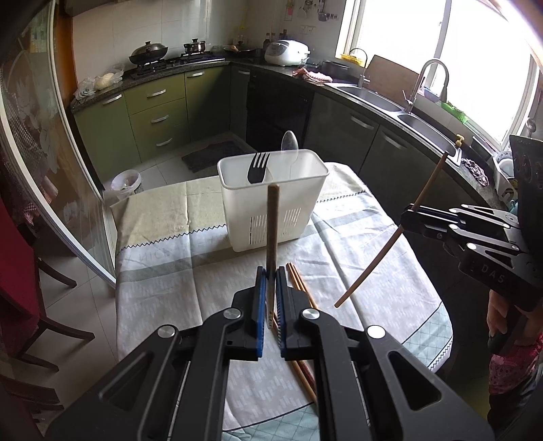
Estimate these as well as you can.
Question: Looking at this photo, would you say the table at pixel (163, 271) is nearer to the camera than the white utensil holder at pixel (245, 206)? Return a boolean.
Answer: false

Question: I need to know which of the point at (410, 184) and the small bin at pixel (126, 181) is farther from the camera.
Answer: small bin at pixel (126, 181)

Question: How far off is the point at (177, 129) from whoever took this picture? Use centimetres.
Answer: 148.6

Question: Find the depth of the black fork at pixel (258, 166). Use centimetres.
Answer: 29.6

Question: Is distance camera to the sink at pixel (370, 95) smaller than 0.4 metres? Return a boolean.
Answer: false

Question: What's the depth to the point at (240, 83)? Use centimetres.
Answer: 135.7

